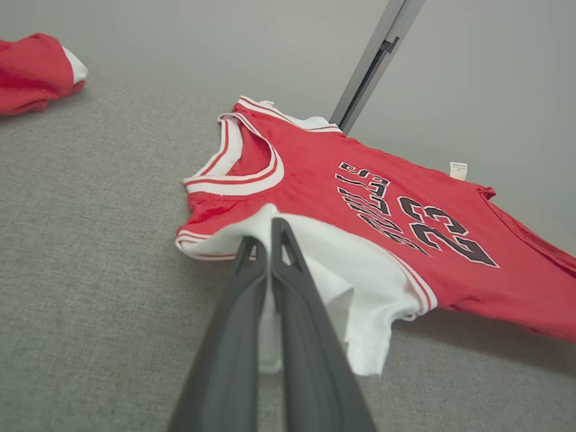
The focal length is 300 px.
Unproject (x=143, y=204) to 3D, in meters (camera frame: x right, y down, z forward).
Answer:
(-0.106, -0.008, 0.209)

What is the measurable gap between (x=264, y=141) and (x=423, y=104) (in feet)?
1.88

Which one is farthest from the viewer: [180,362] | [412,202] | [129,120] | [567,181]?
[567,181]

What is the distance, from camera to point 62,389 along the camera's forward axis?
0.417 ft

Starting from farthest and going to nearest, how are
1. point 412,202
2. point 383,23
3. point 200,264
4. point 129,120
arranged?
point 383,23 → point 412,202 → point 129,120 → point 200,264

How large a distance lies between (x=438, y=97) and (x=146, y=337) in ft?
2.62

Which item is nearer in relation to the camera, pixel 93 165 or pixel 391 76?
pixel 93 165

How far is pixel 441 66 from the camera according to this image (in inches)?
26.22

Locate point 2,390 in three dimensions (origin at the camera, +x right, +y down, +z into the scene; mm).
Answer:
(-125, 77, 118)

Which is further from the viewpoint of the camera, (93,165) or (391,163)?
(391,163)

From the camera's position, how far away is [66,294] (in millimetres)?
152

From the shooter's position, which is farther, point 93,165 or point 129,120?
point 129,120

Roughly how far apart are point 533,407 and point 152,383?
27.4 centimetres

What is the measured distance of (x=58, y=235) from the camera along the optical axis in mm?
171

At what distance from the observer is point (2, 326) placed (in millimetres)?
132

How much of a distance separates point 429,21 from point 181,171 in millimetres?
652

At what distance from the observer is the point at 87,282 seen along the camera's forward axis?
0.526 feet

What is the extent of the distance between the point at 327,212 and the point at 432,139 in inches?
26.25

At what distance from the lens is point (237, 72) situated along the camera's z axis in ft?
2.17

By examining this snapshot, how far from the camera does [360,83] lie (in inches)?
27.16

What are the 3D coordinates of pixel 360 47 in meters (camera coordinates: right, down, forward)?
(0.159, -0.371, 0.635)

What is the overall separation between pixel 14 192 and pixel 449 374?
0.32 m

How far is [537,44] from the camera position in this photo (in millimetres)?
637
